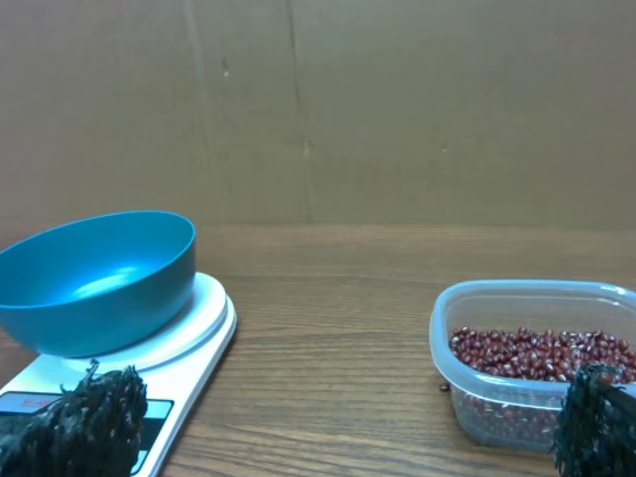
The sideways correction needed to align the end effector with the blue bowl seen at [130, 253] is 235 mm to the left.
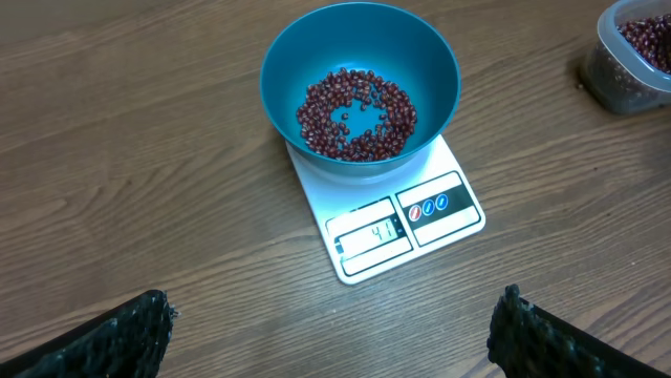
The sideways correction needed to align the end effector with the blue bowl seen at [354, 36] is 18 mm to the right.
